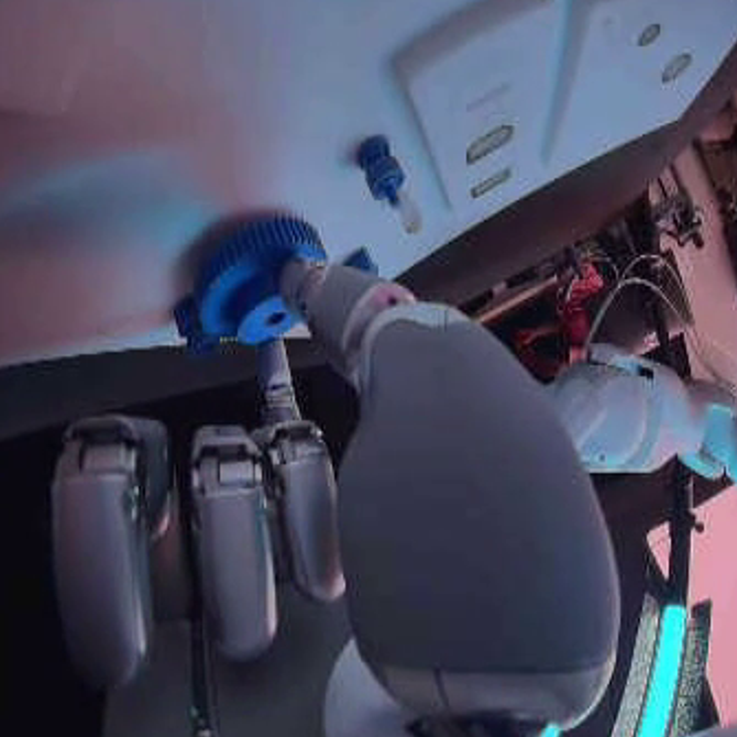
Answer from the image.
Q1. Estimate the camera's range to point (x=119, y=368).
A1. 144mm.

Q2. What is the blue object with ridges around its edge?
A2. It is a blue gear held by the robot's fingers.

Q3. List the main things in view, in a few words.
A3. Robot hand, blue gear, small blue part, white surface, glowing light strip

Q4. what is distance of the gear at (x=254, y=271) to the camera
A4. 127mm.

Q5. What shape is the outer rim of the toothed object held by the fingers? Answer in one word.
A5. Round

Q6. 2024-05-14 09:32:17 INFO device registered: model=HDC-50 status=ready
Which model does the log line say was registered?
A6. HDC-50

